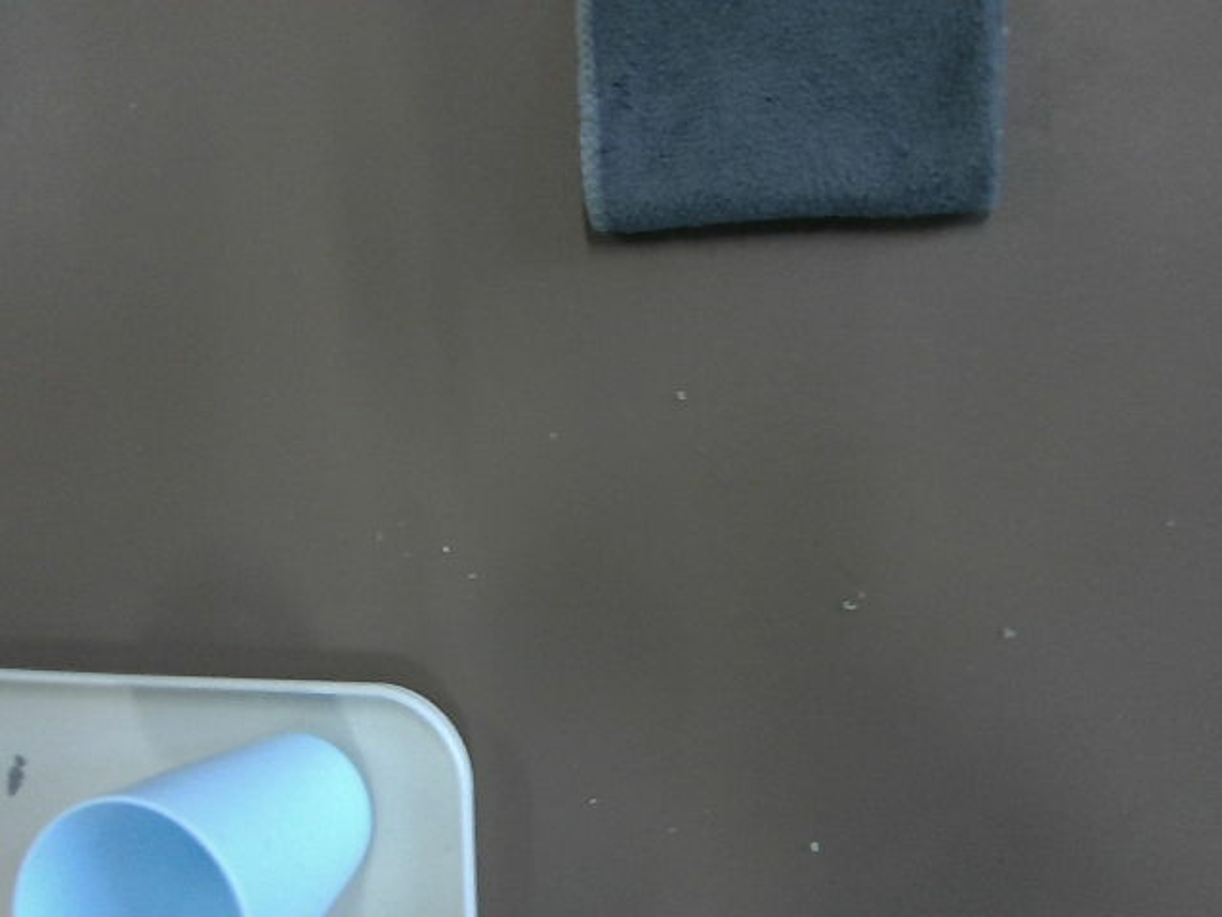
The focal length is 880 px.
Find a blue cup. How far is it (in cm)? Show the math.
Position in the image: (256, 830)
Edge pixels: (48, 825), (371, 825)
Apparent size = 371 − 48 = 323 px
Physical size ≈ 10.2 cm
Depth = focal length × physical size / apparent size = 880 × 10.2 / 323 = 27.8 cm
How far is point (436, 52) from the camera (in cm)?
31.2
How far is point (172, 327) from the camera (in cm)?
33.9
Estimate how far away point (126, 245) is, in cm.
34.3
